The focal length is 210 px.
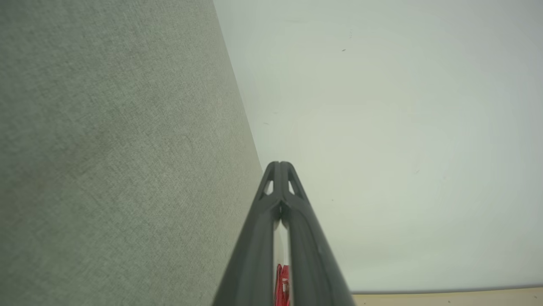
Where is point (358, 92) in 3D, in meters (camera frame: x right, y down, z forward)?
(0.226, -0.181, 0.535)

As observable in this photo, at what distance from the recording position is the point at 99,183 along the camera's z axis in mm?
128

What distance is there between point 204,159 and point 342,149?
0.475 metres

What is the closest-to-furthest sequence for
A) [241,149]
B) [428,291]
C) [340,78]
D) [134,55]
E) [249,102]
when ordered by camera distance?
[134,55], [241,149], [340,78], [249,102], [428,291]

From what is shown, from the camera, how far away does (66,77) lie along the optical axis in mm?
112

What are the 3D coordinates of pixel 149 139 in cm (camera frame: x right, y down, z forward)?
(-10.0, -1.8, 16.7)

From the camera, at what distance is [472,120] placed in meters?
0.524

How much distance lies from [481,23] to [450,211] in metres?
0.584

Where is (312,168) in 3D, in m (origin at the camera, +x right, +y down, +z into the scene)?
(0.131, 0.020, 0.667)

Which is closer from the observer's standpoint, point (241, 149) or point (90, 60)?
point (90, 60)

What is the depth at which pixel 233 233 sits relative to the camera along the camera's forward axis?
304mm

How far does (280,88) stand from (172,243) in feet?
1.631

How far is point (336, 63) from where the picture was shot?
1.739ft

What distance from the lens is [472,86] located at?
0.478m

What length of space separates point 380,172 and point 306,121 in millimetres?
292

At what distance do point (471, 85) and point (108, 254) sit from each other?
2.393 ft

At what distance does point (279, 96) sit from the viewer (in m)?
0.590

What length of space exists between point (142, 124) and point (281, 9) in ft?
1.577

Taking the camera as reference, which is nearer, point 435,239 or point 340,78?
point 340,78

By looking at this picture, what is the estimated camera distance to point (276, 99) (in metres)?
0.595

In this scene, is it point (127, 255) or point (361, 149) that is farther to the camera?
point (361, 149)

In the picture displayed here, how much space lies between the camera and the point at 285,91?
1.906 ft

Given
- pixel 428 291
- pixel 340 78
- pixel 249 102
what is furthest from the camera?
pixel 428 291
